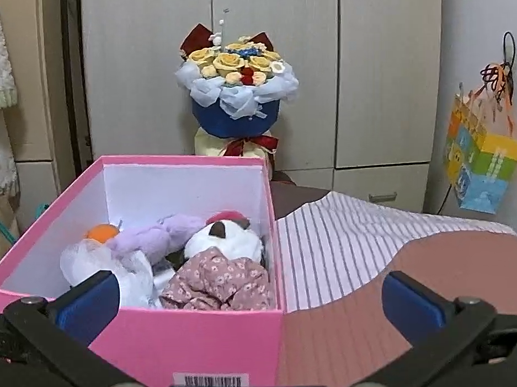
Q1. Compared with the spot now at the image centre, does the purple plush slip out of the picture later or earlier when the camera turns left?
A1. later

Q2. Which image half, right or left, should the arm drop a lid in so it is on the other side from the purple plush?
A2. right

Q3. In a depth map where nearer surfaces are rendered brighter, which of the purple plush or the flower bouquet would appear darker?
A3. the flower bouquet

